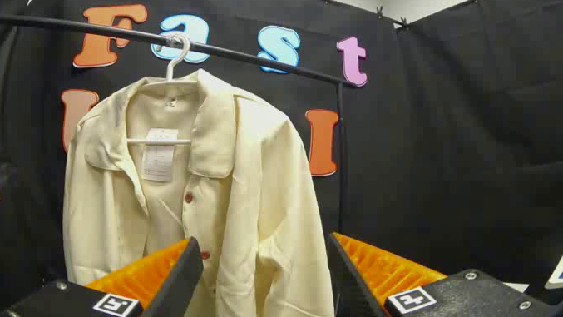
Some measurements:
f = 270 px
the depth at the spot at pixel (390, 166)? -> About 138 cm from the camera.
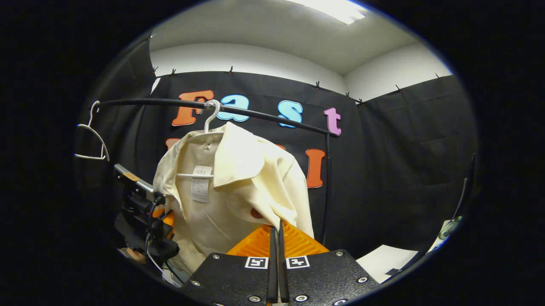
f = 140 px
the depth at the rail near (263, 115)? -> About 39 cm from the camera.
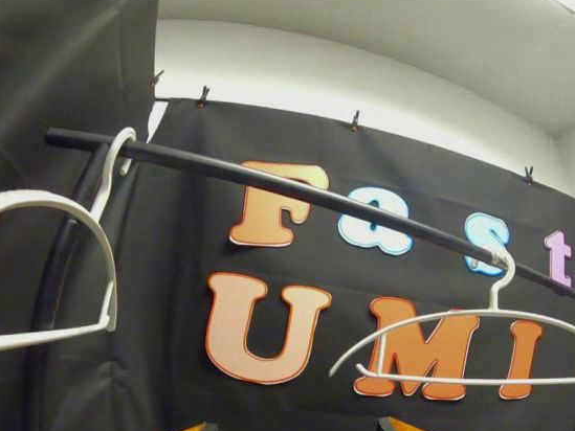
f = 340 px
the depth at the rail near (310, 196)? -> About 31 cm from the camera.
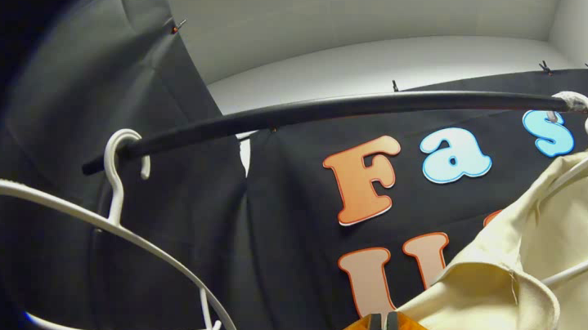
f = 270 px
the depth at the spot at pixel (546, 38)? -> About 136 cm from the camera.
